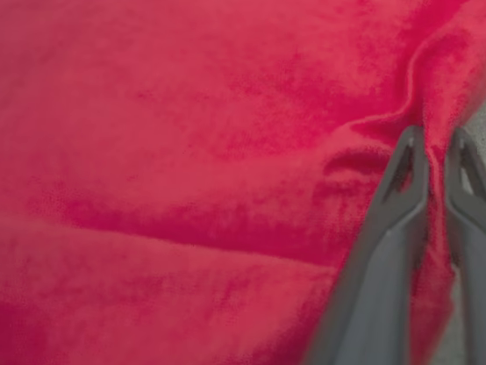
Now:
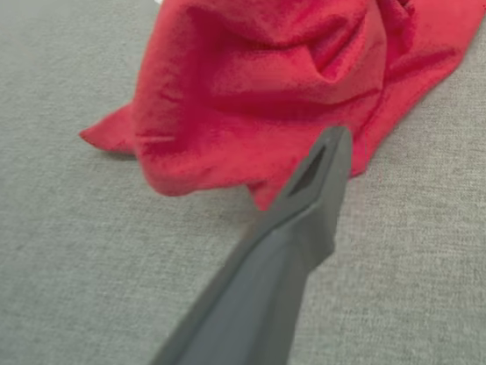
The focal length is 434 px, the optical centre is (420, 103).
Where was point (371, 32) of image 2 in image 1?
moved
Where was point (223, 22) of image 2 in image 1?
moved
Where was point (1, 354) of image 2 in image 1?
out of view
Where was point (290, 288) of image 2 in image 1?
on the gripper
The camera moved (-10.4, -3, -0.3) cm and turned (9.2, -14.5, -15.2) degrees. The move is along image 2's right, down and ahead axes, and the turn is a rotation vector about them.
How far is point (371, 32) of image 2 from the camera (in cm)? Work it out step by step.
Match in image 1: it moved, so can't triangulate
Depth ≈ 17.8 cm
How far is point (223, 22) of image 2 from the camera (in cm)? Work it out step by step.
Match in image 1: it moved, so can't triangulate
Depth ≈ 15.1 cm
